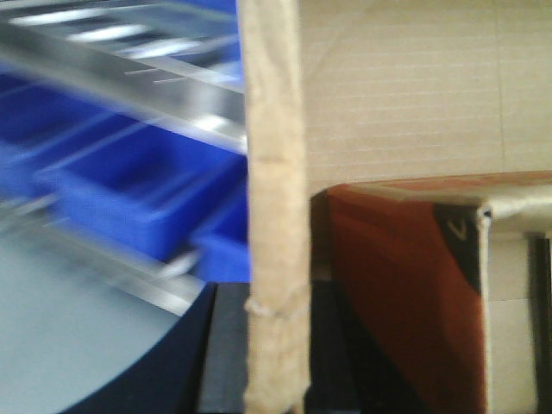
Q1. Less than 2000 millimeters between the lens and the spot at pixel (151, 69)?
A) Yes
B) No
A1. A)

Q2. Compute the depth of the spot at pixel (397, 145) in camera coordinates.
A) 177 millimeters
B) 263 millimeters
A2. B)

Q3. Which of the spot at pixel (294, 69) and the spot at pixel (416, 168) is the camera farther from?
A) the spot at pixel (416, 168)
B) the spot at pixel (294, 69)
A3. A)

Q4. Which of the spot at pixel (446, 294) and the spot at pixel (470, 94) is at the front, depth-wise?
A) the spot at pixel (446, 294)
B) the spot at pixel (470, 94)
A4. A)

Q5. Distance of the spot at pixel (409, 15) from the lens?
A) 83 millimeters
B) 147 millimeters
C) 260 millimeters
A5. C)

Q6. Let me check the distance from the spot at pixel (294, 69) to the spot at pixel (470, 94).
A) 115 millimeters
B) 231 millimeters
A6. B)

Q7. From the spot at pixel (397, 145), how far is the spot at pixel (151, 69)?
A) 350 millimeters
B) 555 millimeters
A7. B)

